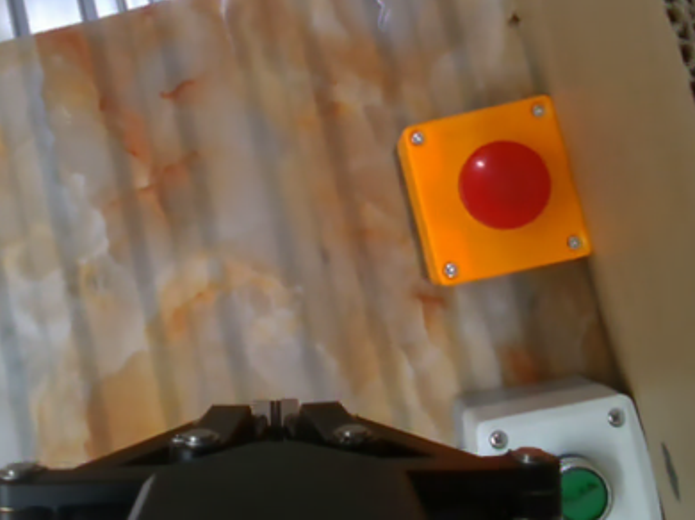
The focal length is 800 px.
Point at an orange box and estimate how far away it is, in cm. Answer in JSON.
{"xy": [473, 251], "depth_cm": 37.6}
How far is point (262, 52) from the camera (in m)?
0.46
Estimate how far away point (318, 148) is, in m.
0.45
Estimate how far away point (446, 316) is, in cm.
43.6
